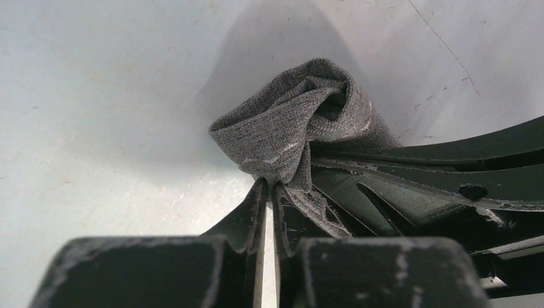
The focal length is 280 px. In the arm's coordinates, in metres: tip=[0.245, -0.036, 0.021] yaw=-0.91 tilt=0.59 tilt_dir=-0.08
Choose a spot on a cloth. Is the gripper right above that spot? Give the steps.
Cloth: pixel (310, 109)
Spot straight below the gripper: (260, 175)
Offset right in the picture ~ 0.015 m
Offset up in the picture ~ 0.045 m
Picture right, in the arm's axes = (cos(yaw), sin(yaw)) = (cos(-0.91), sin(-0.91)) = (0.614, -0.790)
Picture up, in the arm's axes = (-sin(yaw), cos(yaw)) = (0.790, 0.614)
Move = offset right * picture right + offset up * picture up = 0.015 * (0.614, -0.790) + 0.045 * (0.790, 0.614) = (0.045, 0.016) m
Goal = tip + move = (0.245, -0.036) + (0.045, 0.016) = (0.290, -0.020) m
Length of the move = sqrt(0.045**2 + 0.016**2) = 0.048 m
Lined up (within 0.02 m)? 0.048 >= 0.02, so no
